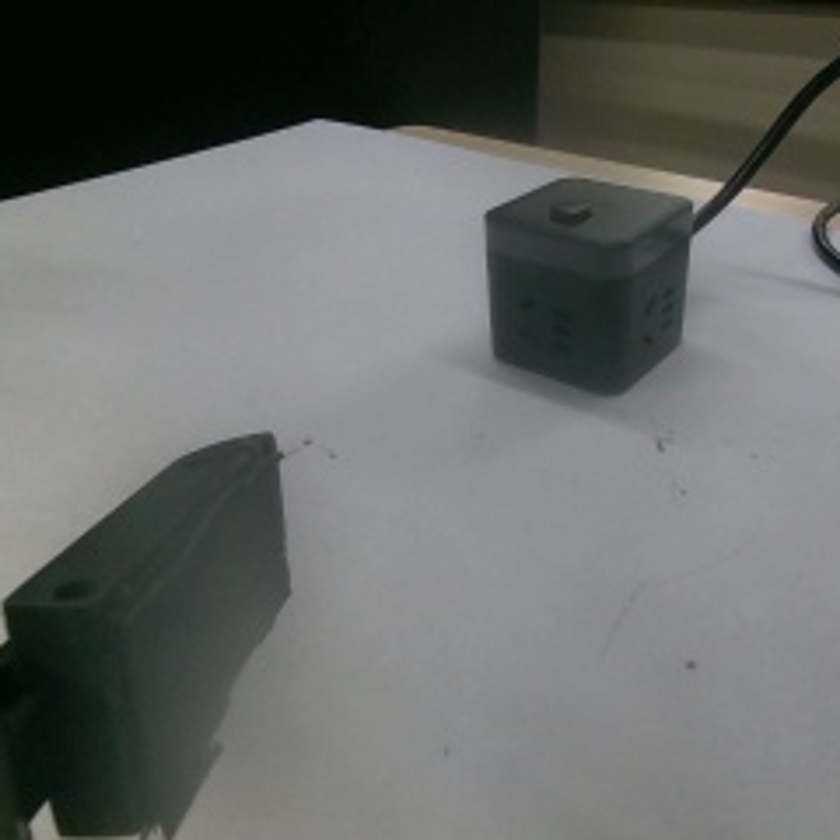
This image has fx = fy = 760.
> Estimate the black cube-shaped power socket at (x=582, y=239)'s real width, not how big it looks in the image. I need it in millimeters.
72 millimeters
